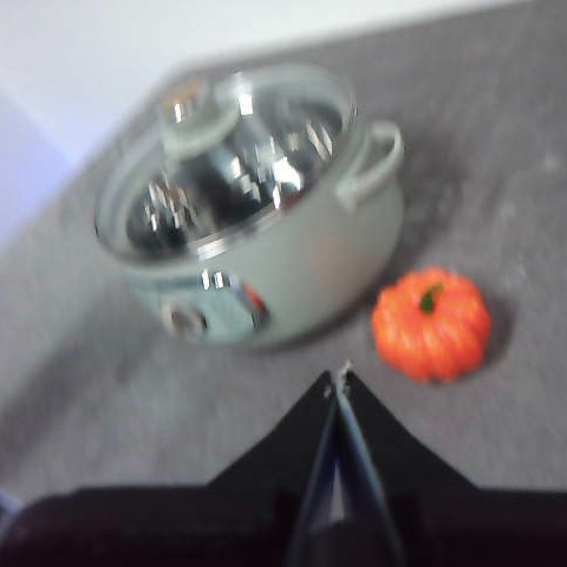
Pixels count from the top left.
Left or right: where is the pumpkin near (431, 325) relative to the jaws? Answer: Confirmed: right.
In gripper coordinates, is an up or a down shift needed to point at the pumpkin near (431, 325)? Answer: The gripper should go down.
